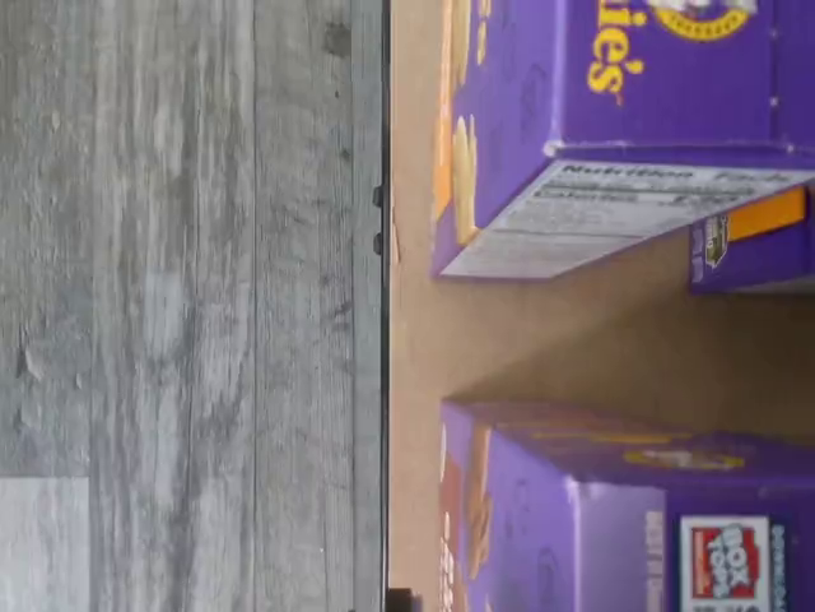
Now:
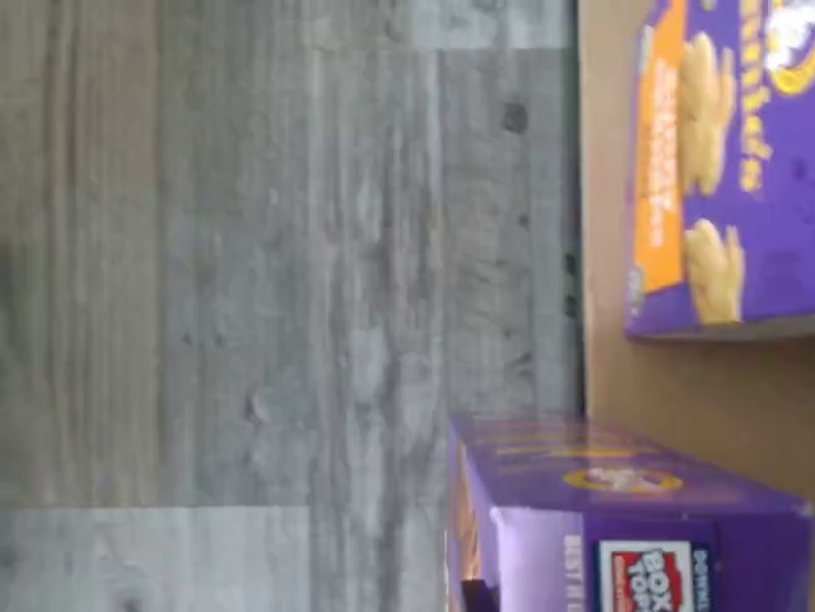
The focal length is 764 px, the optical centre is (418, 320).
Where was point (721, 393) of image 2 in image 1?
[534, 342]
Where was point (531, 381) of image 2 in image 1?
[350, 334]
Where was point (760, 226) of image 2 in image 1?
[484, 102]
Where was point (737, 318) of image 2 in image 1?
[473, 223]
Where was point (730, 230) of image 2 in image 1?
[471, 123]
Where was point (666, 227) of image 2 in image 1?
[445, 139]
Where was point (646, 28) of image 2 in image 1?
out of view
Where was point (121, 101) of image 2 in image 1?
out of view
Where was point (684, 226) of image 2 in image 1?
[452, 131]
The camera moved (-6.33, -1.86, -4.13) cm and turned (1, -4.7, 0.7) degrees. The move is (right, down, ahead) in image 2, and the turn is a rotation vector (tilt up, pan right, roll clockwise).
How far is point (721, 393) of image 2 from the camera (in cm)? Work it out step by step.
Match in image 1: (534, 342)
Lens distortion: small
Without the rotation = (534, 342) rotated by (-1, 4.7, -0.7) degrees = (600, 354)
Disparity in x = 600 - 721 = -121 px
Pixels from centre = 600 - 418 = 182 px
Depth = (focal length * move right - pixels from centre * move ahead) / disparity = (764 * (-6.33) - 182 * (-4.13)) / (-121) = (-4836.12 - (-751.66)) / (-121) = -4084.46 / (-121) = 33.8 cm
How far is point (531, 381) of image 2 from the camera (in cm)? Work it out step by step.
Match in image 1: (350, 334)
Lens distortion: small
Without the rotation = (350, 334) rotated by (-1, 4.7, -0.7) degrees = (413, 348)
Disparity in x = 413 - 531 = -118 px
Pixels from centre = 413 - 418 = -5 px
Depth = (focal length * move right - pixels from centre * move ahead) / disparity = (764 * (-6.33) - (-5) * (-4.13)) / (-118) = (-4836.12 - 20.65) / (-118) = -4856.77 / (-118) = 41.2 cm
